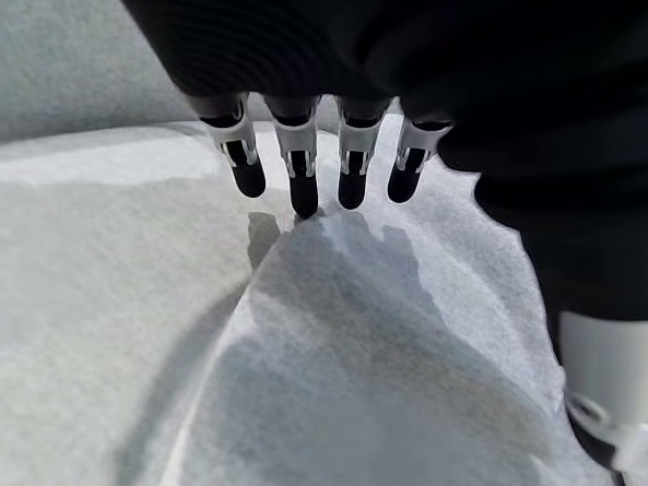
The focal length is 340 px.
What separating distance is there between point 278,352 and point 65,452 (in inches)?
2.53

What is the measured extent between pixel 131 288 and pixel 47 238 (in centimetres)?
3.6

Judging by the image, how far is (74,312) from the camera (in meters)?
0.117

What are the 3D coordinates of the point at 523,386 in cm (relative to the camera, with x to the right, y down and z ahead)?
(7.8, 5.6, 13.0)

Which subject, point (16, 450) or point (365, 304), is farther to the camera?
point (365, 304)

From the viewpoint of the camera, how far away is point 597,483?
0.374 feet

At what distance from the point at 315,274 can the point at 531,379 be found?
0.098 m

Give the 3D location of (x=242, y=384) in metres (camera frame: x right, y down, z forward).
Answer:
(-0.027, 0.046, 0.109)

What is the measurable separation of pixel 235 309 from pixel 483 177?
97 mm

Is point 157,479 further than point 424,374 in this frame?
No

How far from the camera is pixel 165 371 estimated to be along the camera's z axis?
0.112 meters

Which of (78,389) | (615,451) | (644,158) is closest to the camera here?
(644,158)

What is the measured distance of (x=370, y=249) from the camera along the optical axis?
0.535ft

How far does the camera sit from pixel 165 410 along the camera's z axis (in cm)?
10.3

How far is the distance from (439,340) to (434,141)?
3.02 inches

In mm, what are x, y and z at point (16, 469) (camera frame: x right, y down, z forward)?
(-79, 59, 85)

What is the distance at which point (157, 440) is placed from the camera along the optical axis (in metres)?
0.096

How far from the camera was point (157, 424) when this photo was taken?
0.100m

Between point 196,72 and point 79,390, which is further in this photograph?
point 79,390

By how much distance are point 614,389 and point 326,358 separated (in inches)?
3.20

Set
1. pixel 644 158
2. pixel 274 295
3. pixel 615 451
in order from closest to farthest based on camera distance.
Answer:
1. pixel 644 158
2. pixel 615 451
3. pixel 274 295

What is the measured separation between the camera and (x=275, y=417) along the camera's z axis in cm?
10.4

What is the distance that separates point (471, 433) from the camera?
0.371 ft
